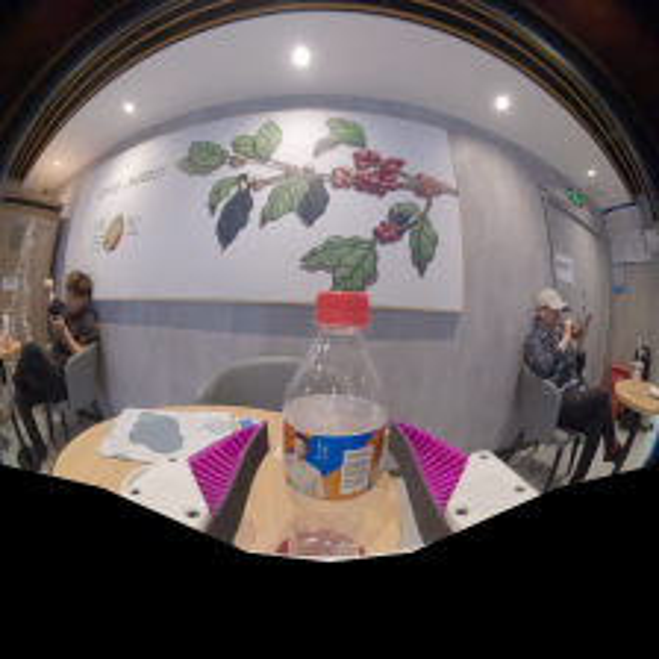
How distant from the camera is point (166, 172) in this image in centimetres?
114.6

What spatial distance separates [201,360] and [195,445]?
40.93 inches

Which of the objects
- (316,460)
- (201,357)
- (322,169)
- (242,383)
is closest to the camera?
(316,460)

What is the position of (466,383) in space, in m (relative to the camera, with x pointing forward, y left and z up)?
(1.341, -0.805, -0.328)

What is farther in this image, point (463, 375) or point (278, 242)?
point (463, 375)

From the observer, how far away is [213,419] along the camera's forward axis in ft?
1.581

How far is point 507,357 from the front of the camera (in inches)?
52.83

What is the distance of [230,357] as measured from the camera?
4.238 ft

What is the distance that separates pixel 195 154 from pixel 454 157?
163.8 centimetres

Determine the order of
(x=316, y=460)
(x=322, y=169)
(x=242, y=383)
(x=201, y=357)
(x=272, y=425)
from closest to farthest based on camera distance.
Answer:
(x=316, y=460) → (x=272, y=425) → (x=242, y=383) → (x=322, y=169) → (x=201, y=357)

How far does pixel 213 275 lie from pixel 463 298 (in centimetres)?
135.7

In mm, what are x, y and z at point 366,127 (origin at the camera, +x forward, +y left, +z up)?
(1177, -219, 1198)

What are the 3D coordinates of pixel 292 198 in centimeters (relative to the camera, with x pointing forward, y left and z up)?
(119.8, 19.0, 66.6)

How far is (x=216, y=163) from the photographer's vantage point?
1160 mm

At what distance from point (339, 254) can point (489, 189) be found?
3.754ft

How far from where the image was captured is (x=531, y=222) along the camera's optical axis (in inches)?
50.40

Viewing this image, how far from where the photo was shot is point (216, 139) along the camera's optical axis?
1144 mm

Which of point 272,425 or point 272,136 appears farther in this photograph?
point 272,136

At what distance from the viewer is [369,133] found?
1.181m

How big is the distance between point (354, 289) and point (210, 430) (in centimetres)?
97.0

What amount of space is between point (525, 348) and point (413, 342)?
756 mm

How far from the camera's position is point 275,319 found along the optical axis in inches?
50.30
